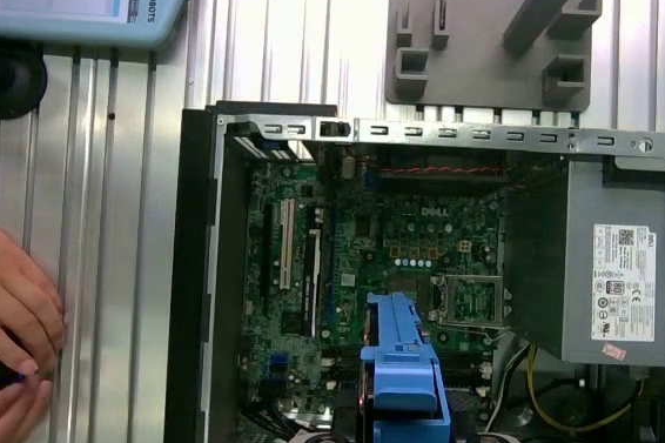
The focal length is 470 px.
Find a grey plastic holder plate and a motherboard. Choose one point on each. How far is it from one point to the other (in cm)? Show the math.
Grey plastic holder plate: pixel (506, 42), depth ≈ 46.5 cm
Motherboard: pixel (337, 240), depth ≈ 45.4 cm
Difference across the image ≈ 26.0 cm
Depth difference = 46.5 - 45.4 = 1.1 cm
Straight-line distance = √(difference across the image² + depth difference²) = √(26.0² + 1.1²) = 26.0 cm
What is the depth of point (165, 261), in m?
0.475
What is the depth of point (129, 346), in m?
0.472
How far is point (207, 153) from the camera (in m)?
0.303
